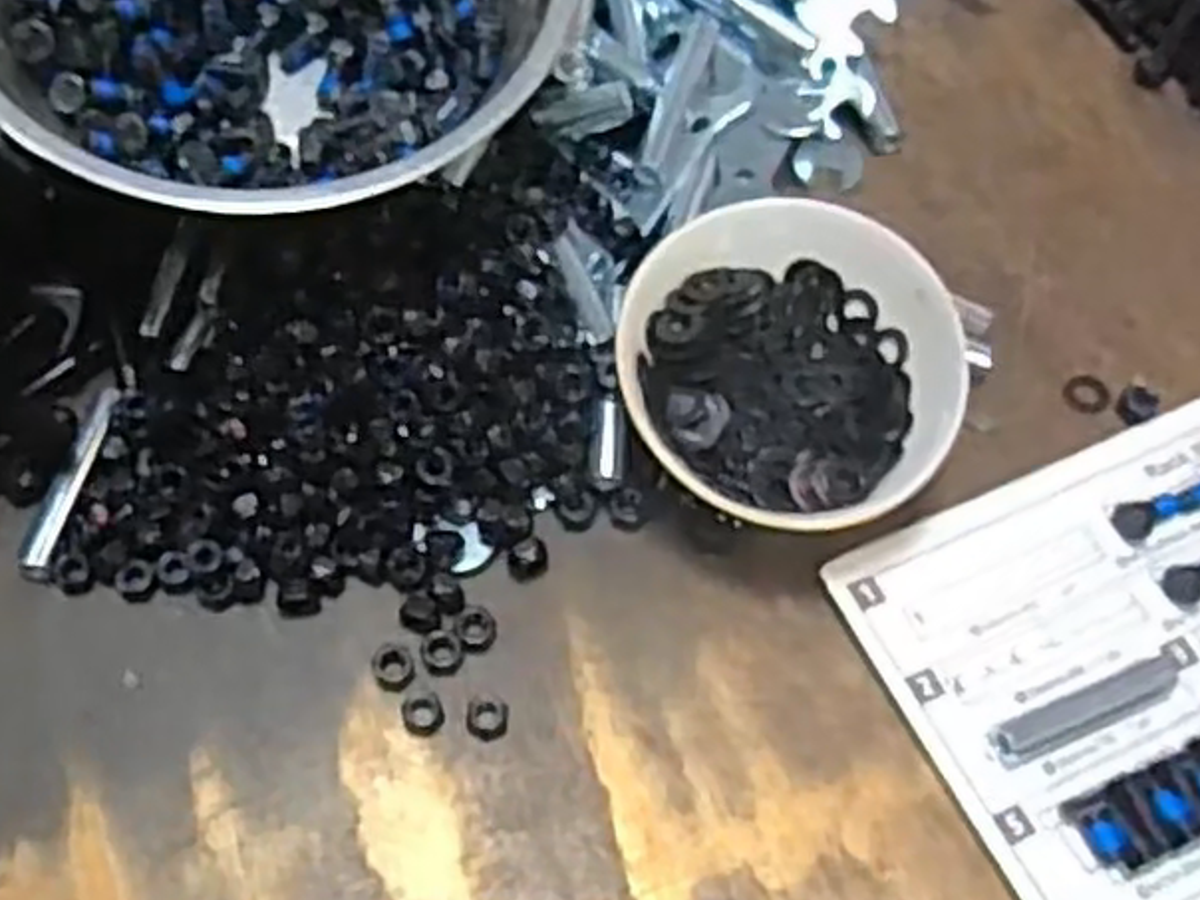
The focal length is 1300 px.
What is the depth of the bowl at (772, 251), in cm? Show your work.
Edges: (613, 364), (971, 364)
True size ≈ 14.8 cm
Size in pixels = 971 - 613 = 358 px
Depth = focal length · true size / size in pixels = 1300 · 14.8 / 358 = 53.7 cm
